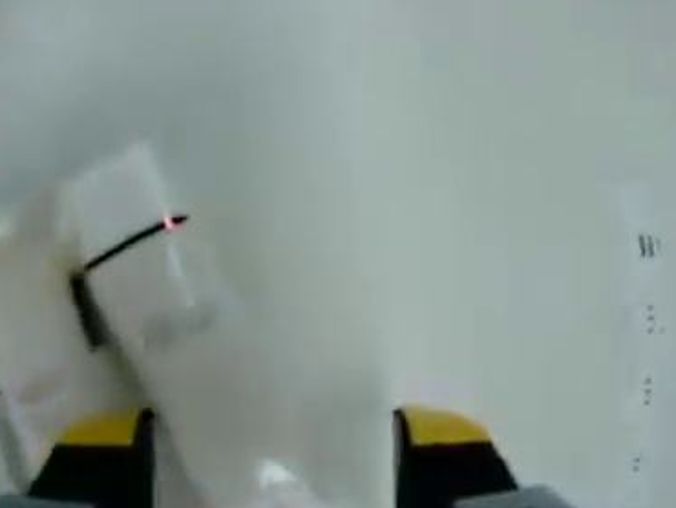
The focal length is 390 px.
[request] How far into the scene is the spot at <53, 141>, counting from the camera? A rough figure will do.
[reply] 14 cm
[request] Depth order question: does the spot at <265, 141> come after the spot at <63, 448> going away from the camera? (yes/no)
[reply] yes
[request] Checking: how far is the spot at <265, 479> from my camera right now? A rough figure will do.
[reply] 13 cm
[request] Q: distance between the spot at <265, 479> and the spot at <63, 448>? A rough figure will do.
[reply] 8 cm
[request] If I'm looking through this camera, how far away is the spot at <357, 145>? A rough figure will do.
[reply] 15 cm
[request] Is the spot at <6, 70> more than 30 cm from where the picture was taken? (yes/no)
[reply] no
